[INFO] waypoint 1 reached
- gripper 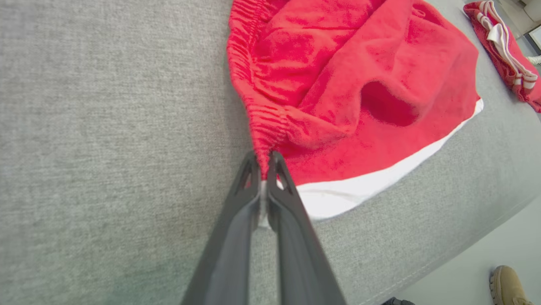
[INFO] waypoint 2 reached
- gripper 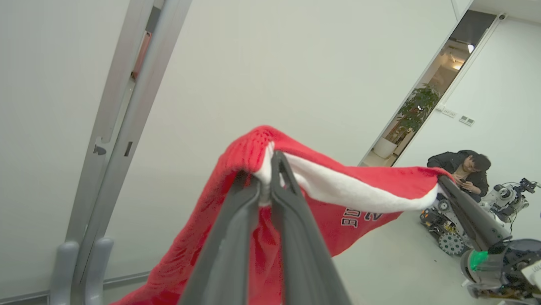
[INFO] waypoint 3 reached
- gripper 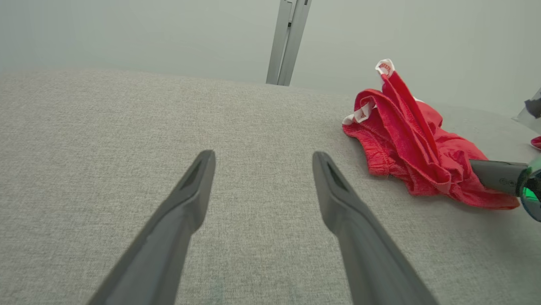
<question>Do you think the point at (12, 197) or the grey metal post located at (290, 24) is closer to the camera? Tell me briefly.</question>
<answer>The point at (12, 197), it seems.</answer>
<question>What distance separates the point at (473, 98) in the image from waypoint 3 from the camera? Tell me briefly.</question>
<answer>I'd say 876 millimeters.</answer>
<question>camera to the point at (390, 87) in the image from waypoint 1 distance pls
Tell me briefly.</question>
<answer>Roughly 149 millimeters.</answer>
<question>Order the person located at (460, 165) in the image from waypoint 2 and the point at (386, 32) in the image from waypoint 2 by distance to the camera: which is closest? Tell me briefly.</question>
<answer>The point at (386, 32) in the image from waypoint 2.</answer>
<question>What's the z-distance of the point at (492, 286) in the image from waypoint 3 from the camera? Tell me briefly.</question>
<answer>Looks like 194 millimeters.</answer>
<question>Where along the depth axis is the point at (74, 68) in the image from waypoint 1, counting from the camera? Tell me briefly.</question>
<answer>97 millimeters or so.</answer>
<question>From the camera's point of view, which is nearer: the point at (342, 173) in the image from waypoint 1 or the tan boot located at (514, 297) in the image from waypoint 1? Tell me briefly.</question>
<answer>The point at (342, 173) in the image from waypoint 1 sits closer.</answer>
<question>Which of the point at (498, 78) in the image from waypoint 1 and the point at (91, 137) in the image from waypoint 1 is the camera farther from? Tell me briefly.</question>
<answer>The point at (498, 78) in the image from waypoint 1 is deeper.</answer>
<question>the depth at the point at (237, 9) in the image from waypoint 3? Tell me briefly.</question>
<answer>592 millimeters or so.</answer>
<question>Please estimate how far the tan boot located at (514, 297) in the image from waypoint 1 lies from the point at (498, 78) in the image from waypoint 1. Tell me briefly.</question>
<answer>Roughly 724 millimeters in a straight line.</answer>
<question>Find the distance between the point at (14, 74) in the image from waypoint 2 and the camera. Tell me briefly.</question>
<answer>Looks like 297 millimeters.</answer>
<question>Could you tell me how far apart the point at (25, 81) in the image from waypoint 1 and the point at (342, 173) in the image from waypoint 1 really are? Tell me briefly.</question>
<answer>Best guess: 167 millimeters.</answer>
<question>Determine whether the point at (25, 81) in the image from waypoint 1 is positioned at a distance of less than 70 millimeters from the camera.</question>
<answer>Nope.</answer>
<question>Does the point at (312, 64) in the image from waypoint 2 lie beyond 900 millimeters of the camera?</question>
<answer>Nope.</answer>
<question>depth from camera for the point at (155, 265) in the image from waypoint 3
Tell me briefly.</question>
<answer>Approximately 60 millimeters.</answer>
